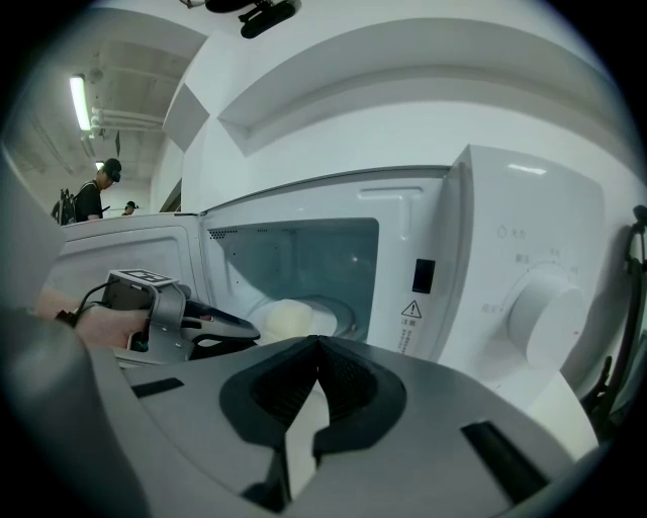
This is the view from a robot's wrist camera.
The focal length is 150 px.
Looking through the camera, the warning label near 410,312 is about nine centimetres away.
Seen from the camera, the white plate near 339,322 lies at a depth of twenty-six centimetres.
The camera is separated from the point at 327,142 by thirty-nine centimetres.
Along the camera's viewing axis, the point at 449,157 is twenty-five centimetres out.
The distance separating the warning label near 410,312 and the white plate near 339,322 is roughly nineteen centimetres.
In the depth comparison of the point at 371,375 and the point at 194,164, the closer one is the point at 371,375.
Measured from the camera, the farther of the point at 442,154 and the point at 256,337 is the point at 442,154.
